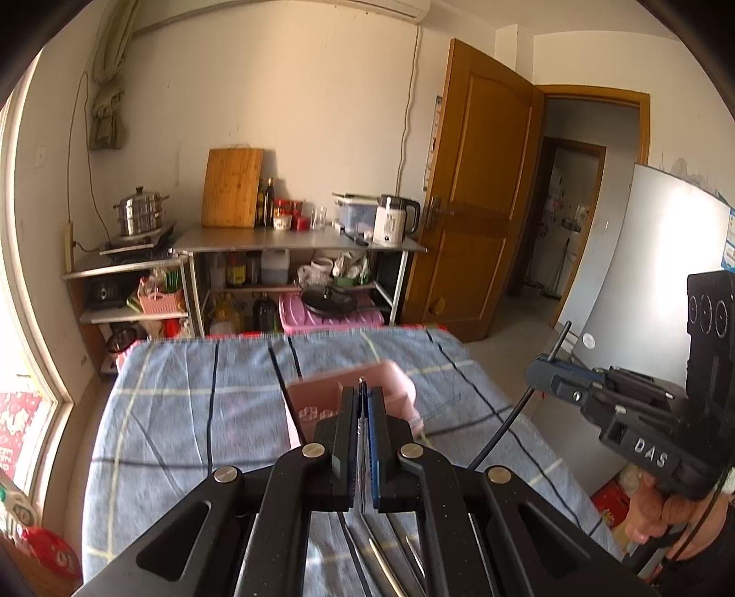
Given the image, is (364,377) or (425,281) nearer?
(364,377)

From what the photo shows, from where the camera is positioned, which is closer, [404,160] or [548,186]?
[404,160]

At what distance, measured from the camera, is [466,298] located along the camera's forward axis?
1.793 meters

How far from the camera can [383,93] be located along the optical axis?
1.253 m

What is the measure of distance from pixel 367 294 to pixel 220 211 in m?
0.987

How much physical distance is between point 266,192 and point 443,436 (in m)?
1.426

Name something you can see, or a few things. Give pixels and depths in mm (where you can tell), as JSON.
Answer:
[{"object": "thin steel utensil", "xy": [362, 386]}, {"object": "kettle", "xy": [395, 221], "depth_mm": 1242}, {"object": "steamer", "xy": [140, 211], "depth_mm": 919}, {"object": "steel table", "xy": [299, 239], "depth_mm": 1264}]

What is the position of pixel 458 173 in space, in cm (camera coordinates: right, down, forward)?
(50.1, -78.7, 130.0)

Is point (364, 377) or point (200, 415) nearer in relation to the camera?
point (364, 377)

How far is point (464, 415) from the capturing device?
0.473 meters

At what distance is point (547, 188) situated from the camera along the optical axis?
2.475 m

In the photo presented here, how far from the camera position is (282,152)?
129.7 cm

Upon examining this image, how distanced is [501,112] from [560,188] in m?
2.298

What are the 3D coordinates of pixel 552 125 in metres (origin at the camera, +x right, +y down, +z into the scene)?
(2.052, -2.137, 1.994)

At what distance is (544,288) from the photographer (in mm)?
3267

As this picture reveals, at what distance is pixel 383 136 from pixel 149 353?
62.95 inches

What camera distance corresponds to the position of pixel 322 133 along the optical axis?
1306mm

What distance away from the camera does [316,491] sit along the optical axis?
6.7 cm
